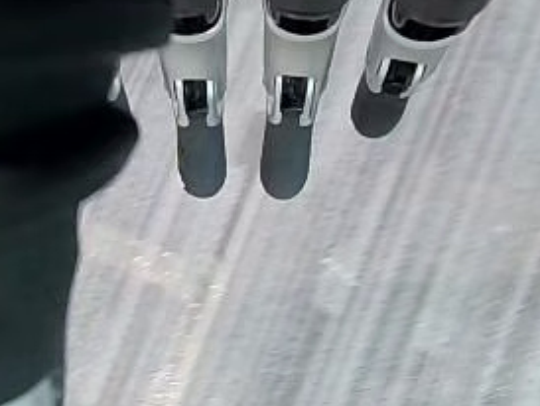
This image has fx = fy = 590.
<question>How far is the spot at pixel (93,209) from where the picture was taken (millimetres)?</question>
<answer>Roughly 669 millimetres.</answer>
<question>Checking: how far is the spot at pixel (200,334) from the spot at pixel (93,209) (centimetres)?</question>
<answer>Roughly 19.2 centimetres.</answer>
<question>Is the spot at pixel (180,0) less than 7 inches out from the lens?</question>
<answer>Yes.</answer>
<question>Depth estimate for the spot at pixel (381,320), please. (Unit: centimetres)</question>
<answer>Roughly 55.3 centimetres.</answer>
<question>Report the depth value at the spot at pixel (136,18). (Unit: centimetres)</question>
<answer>Roughly 5.4 centimetres.</answer>
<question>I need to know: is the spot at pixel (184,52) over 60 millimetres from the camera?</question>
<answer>Yes.</answer>
